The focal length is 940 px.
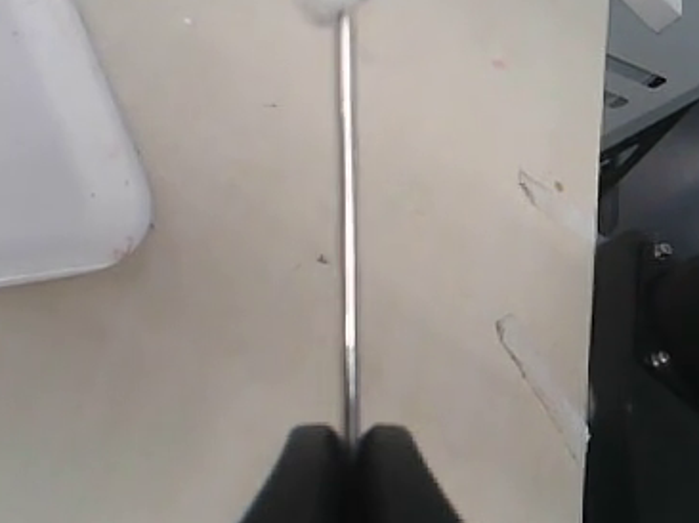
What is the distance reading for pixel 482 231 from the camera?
443 millimetres

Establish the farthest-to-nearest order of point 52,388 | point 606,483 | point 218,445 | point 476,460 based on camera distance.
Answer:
1. point 606,483
2. point 476,460
3. point 218,445
4. point 52,388

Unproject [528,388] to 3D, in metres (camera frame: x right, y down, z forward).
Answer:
(0.078, 0.055, 0.411)

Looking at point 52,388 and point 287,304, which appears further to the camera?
point 287,304

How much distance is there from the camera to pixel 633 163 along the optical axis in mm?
1779

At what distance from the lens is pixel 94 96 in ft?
1.061

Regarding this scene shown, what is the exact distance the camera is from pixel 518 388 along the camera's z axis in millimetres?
406

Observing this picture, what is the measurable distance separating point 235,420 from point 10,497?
7.7cm

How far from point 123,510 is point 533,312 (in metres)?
0.231

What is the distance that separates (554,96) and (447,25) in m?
0.084

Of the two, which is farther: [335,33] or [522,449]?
[335,33]

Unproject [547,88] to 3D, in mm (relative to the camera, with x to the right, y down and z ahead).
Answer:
(116, -101, 550)

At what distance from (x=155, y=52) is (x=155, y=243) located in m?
0.086

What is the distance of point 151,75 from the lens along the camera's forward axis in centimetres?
35.4

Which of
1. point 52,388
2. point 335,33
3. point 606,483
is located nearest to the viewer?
point 52,388

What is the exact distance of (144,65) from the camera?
354mm

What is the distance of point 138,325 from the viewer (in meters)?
0.300

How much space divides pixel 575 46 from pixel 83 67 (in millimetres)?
369

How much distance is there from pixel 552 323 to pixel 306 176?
0.472ft

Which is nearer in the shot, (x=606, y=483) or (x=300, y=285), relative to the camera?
(x=300, y=285)

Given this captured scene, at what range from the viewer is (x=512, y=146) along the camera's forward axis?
1.631 ft

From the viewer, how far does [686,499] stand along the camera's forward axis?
16.48 inches

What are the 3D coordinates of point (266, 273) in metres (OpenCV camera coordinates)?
(-0.031, 0.005, 0.345)
